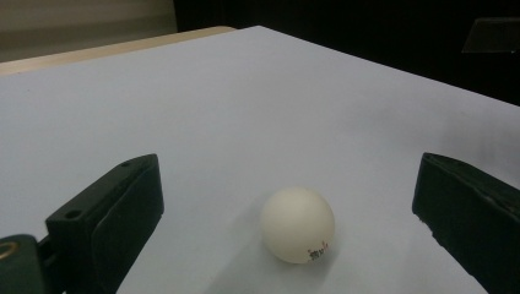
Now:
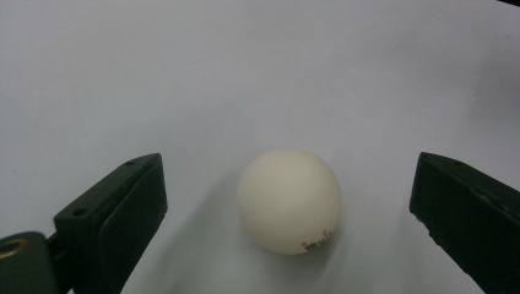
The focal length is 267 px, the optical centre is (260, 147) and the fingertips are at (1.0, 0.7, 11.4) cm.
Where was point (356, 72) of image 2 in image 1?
[345, 137]
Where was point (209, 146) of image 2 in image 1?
[232, 188]
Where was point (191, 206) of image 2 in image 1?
[222, 230]
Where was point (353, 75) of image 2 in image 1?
[343, 139]
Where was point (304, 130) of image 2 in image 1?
[306, 179]
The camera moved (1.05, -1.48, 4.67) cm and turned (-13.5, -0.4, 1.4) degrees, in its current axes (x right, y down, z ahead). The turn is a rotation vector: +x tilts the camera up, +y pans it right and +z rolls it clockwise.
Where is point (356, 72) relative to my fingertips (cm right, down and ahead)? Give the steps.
Match in image 1: (345, 137)
Lens distortion: small
Without the rotation = (345, 137) rotated by (13.5, 0.4, -1.4) degrees = (349, 70)
Shift in x = 349 − 356 = -7 px, too small to triangulate
Estimated depth ≈ 19.6 cm
Right of the camera = (x − centre x) × depth ÷ focal length = (356 − 260) × 19.6 ÷ 267 = 7.0 cm
Down from the camera = (y − centre y) × depth ÷ focal length = (72 − 147) × 19.6 ÷ 267 = -5.5 cm
Offset = (right, down, depth) − fingertips = (7.0, -5.5, 19.6) − (1.0, 0.7, 11.4) = (6.0, -6.2, 8.2) cm
If I closed now, would that point be between the fingertips? no
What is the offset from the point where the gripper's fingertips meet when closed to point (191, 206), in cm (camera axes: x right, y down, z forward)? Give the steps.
Match in image 1: (222, 230)
Lens distortion: small
Without the rotation = (222, 230) rotated by (13.5, 0.4, -1.4) degrees = (227, 165)
Shift in y = 165 − 206 = -41 px
Pixels from centre = 165 − 147 = 18 px
Depth = (focal length × move down − pixels from centre × move ahead) ÷ shift = (267 × (-1.48) − 18 × 4.67) ÷ (-41) = (-395.16 − 84.06) ÷ (-41) = -479.22 ÷ (-41) = 11.7 cm
Right of the camera = (x − centre x) × depth ÷ focal length = (191 − 260) × 11.7 ÷ 267 = -3.0 cm
Down from the camera = (y − centre y) × depth ÷ focal length = (206 − 147) × 11.7 ÷ 267 = 2.6 cm
Offset = (right, down, depth) − fingertips = (-3.0, 2.6, 11.7) − (1.0, 0.7, 11.4) = (-4.0, 1.9, 0.3) cm
If I closed now, would that point be between the fingertips? no
